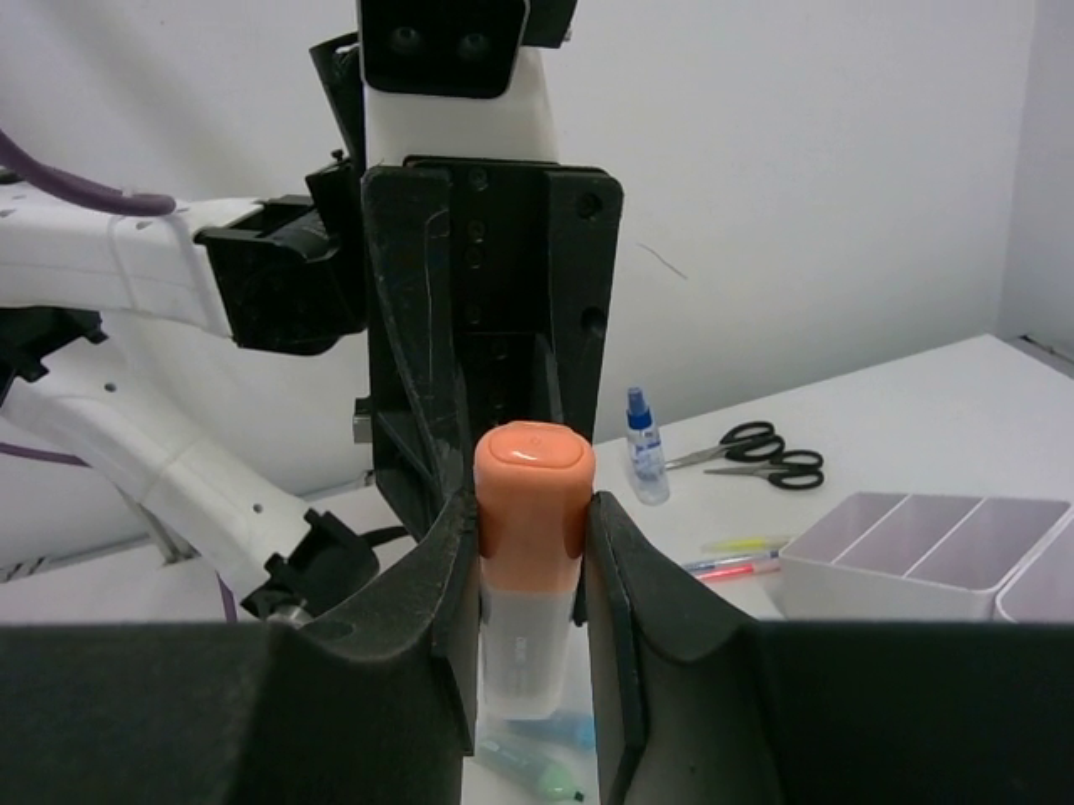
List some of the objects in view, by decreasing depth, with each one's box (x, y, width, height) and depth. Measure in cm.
black scissors: [666, 421, 119, 49]; 69.6 cm
blue spray bottle: [626, 387, 44, 118]; 64.8 cm
black scissors: [705, 449, 121, 42]; 64.5 cm
yellow pen: [701, 537, 91, 16]; 58.3 cm
blue marker: [507, 709, 89, 42]; 46.4 cm
white divided tray: [780, 493, 291, 128]; 44.7 cm
green marker: [475, 736, 111, 66]; 44.0 cm

